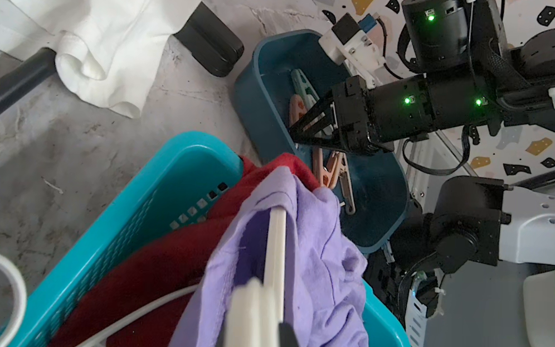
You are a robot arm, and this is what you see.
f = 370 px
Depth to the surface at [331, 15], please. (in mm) 677 millimeters
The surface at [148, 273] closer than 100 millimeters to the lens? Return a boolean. false
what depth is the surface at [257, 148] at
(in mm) 431 millimeters
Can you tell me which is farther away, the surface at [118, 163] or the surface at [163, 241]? the surface at [118, 163]
